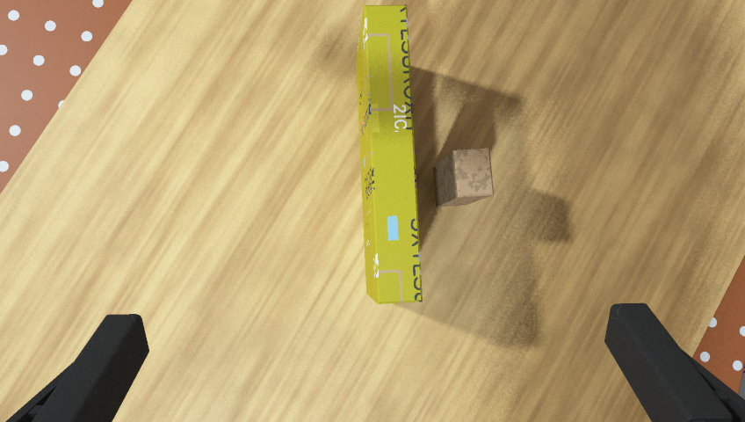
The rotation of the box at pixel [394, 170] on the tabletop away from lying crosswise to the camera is 87 deg.
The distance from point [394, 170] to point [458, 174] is 3.4 centimeters.
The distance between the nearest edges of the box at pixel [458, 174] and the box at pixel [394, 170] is 2.0 centimeters.
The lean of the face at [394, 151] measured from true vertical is 90 deg.
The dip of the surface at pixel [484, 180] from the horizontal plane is 0 deg.
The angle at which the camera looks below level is 84 deg.
